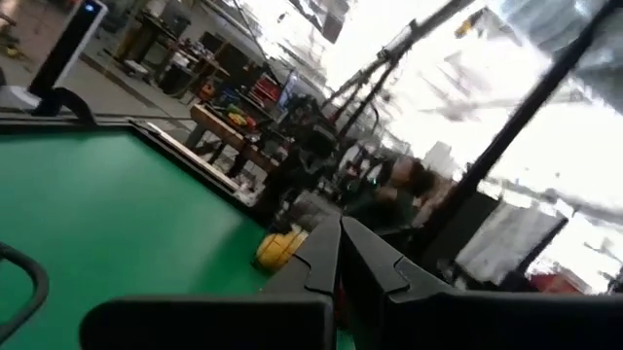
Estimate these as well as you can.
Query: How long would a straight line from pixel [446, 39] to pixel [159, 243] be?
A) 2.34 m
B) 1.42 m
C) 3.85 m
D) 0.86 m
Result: C
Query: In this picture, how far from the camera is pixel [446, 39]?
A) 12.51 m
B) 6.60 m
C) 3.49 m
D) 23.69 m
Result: C
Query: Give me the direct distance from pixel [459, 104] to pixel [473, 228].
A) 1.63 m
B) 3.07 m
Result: A
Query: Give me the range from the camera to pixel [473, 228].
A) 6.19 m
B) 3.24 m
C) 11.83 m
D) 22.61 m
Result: B
